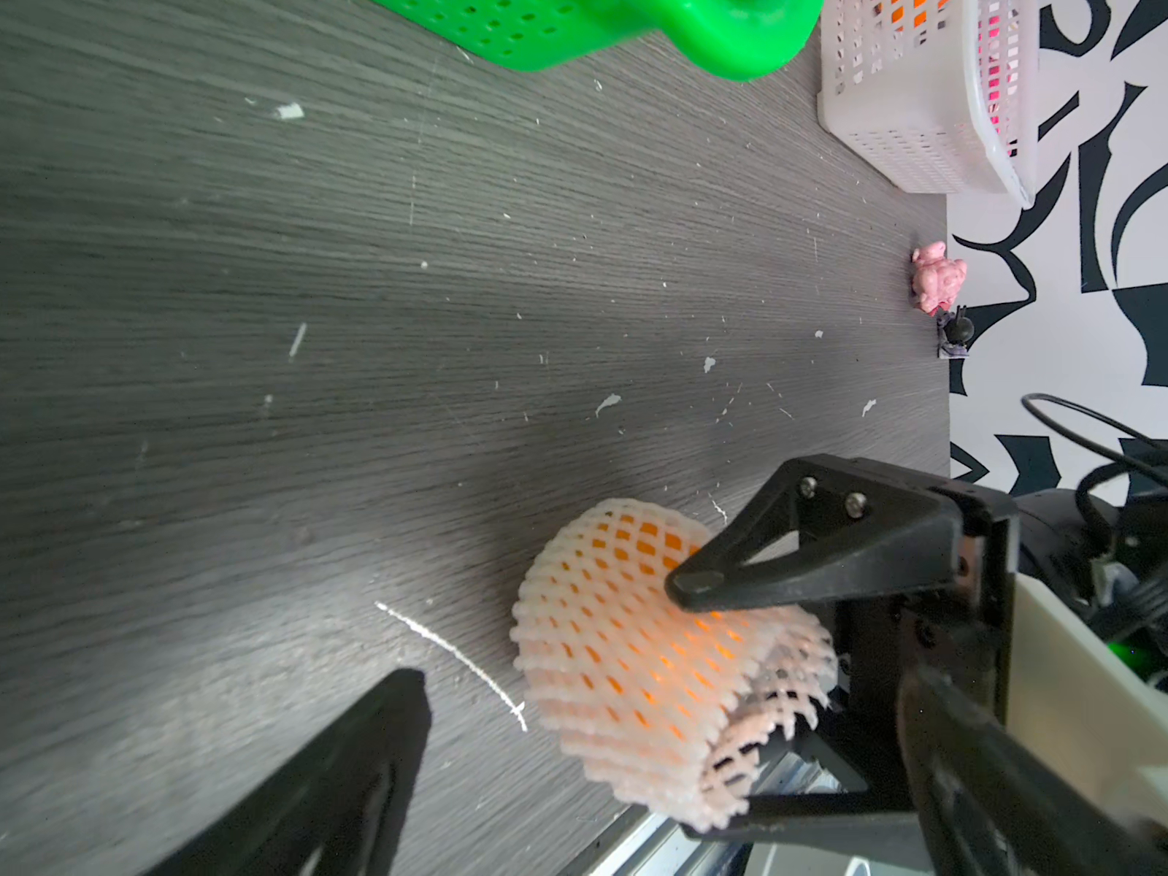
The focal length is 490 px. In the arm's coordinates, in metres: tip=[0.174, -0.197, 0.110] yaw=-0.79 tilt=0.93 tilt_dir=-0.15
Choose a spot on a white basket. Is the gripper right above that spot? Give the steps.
White basket: at (926, 65)
Spot straight below the gripper: (434, 593)
Offset right in the picture ≈ 0.243 m
Offset up in the picture ≈ 0.249 m
Picture right, in the arm's axes = (cos(yaw), sin(yaw)) = (cos(-0.79), sin(-0.79)) = (0.704, -0.710)
Picture up, in the arm's axes = (-sin(yaw), cos(yaw)) = (0.710, 0.704)
Move = offset right × picture right + offset up × picture up = 0.243 × (0.704, -0.710) + 0.249 × (0.710, 0.704) = (0.348, 0.003) m
New position = tip + move = (0.174, -0.197) + (0.348, 0.003) = (0.522, -0.194) m
Length of the move = √(0.348² + 0.003²) = 0.348 m
Lined up (within 0.02 m)? 0.348 ≥ 0.02, so no
